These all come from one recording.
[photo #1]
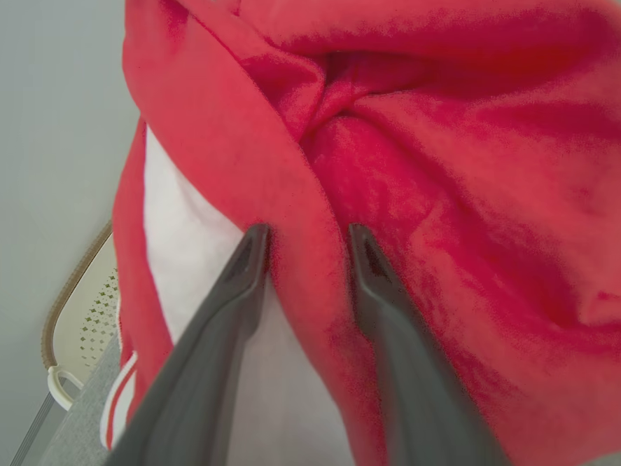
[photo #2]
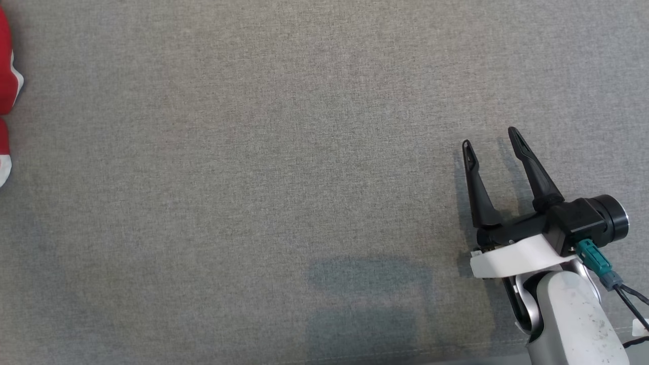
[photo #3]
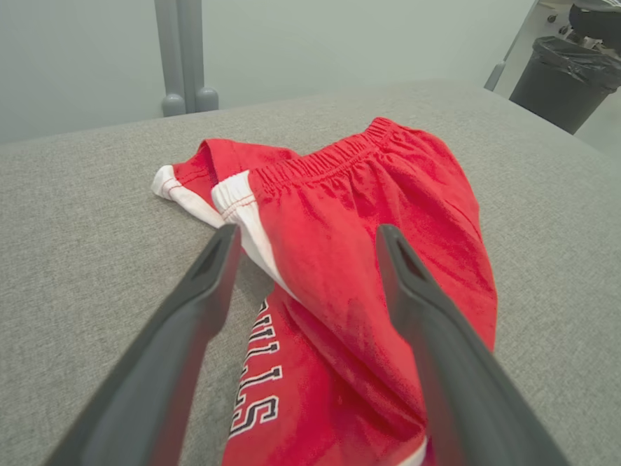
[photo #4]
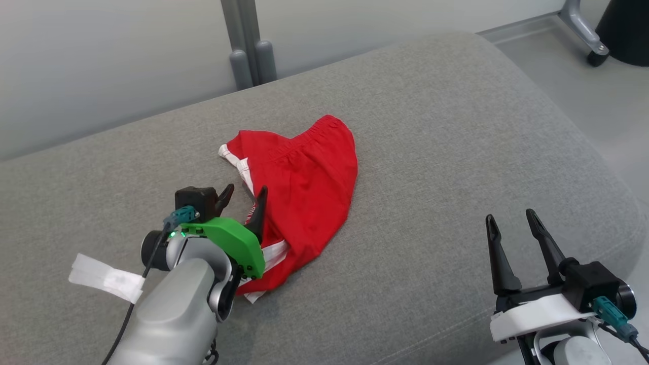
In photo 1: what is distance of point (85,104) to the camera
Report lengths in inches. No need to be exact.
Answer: 16 inches.
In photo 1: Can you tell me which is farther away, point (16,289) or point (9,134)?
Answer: Point (16,289).
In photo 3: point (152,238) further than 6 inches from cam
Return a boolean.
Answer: True
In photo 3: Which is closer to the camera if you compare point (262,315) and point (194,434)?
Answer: Point (194,434).
